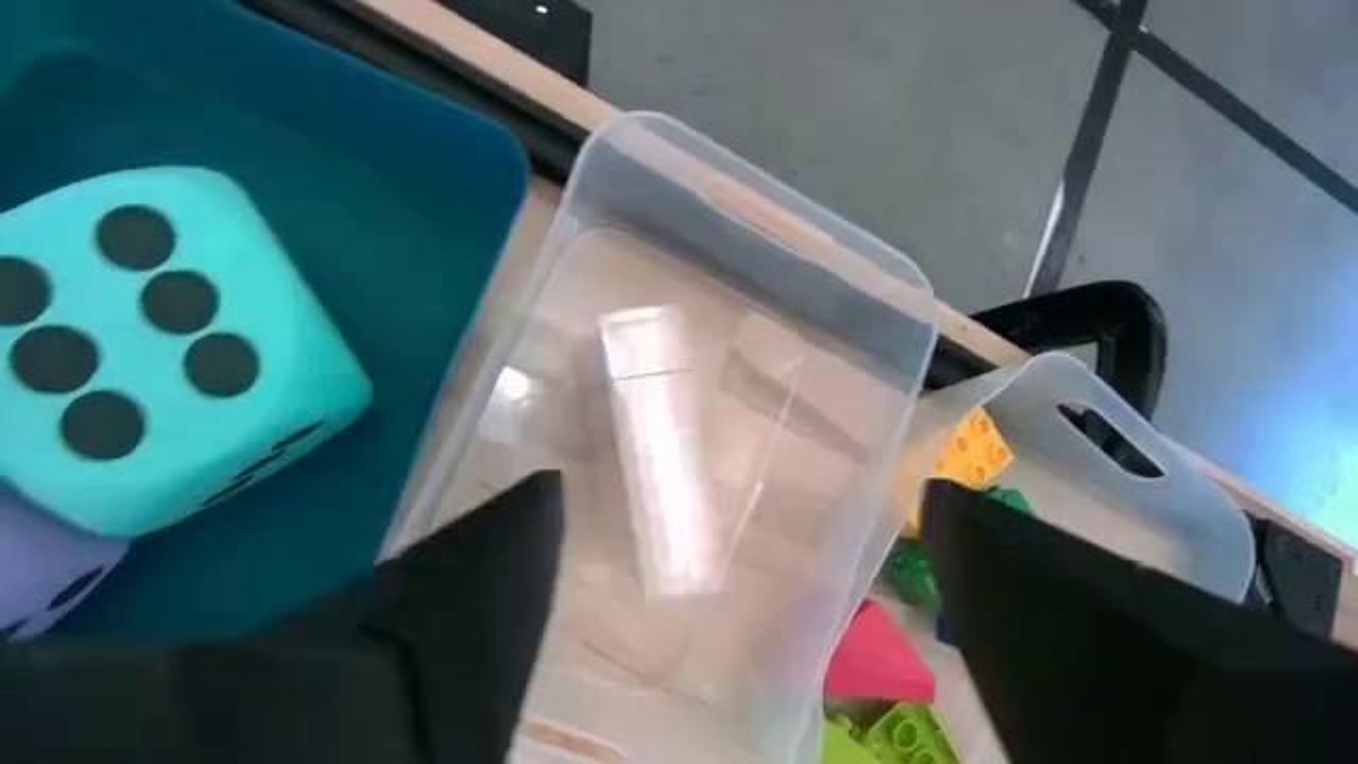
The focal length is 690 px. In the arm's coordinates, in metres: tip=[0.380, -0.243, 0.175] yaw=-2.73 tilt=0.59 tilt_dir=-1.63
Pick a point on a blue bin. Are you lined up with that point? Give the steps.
Blue bin: at (143, 81)
Where the gripper would land: (578, 496)
Offset right in the picture: about -0.159 m
Offset up in the picture: about 0.143 m
Picture right, in the arm's axes = (cos(yaw), sin(yaw)) = (cos(-2.73), sin(-2.73)) = (-0.916, -0.400)
Picture up, in the arm's axes = (-sin(yaw), cos(yaw)) = (0.400, -0.916)
Move = offset right * picture right + offset up * picture up = -0.159 * (-0.916, -0.400) + 0.143 * (0.400, -0.916) = (0.203, -0.067) m
Target = tip + move = (0.380, -0.243) + (0.203, -0.067) = (0.583, -0.310) m
Length of the move = sqrt(0.203^2 + (-0.067)^2) = 0.214 m
Lined up (within 0.02 m)? 0.214 >= 0.02, so no
